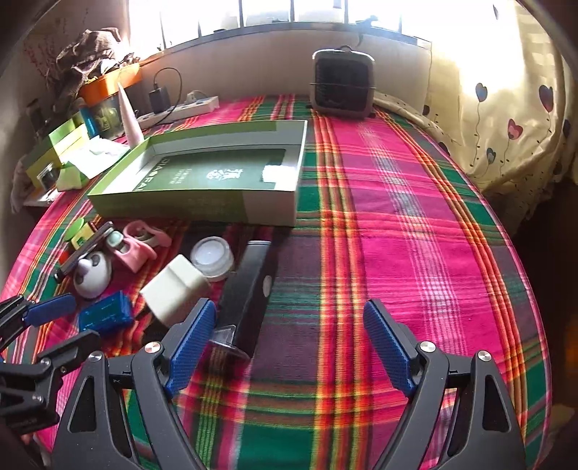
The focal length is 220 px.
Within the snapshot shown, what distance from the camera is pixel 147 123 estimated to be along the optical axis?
1.402 feet

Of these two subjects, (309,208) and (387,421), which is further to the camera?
(309,208)

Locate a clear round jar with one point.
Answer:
(212, 259)

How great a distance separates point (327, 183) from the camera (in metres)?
0.21

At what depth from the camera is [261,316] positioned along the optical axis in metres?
0.12

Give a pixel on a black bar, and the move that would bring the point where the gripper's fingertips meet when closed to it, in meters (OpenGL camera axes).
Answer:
[249, 289], offset (-0.021, 0.012, 0.014)

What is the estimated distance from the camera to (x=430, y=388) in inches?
1.83

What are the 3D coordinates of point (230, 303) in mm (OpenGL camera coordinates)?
(-29, -31, -110)

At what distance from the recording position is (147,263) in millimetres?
158

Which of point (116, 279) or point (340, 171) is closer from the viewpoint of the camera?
point (116, 279)

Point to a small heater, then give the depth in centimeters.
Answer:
[342, 85], 31.0 centimeters

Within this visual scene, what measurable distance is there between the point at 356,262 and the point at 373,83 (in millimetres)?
343

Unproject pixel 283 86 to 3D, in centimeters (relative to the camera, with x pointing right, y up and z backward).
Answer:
(-1.2, 42.5, -50.1)

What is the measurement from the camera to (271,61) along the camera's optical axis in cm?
45.0

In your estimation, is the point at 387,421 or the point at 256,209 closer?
the point at 387,421

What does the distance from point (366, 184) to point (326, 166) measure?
5.2cm

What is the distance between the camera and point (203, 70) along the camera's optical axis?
1.577 ft

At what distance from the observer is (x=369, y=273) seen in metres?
0.14

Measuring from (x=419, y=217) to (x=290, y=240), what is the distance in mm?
123

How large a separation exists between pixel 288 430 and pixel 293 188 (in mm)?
149

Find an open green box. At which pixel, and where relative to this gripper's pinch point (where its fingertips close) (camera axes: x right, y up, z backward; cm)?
(202,195), offset (-6.6, 7.3, -3.2)
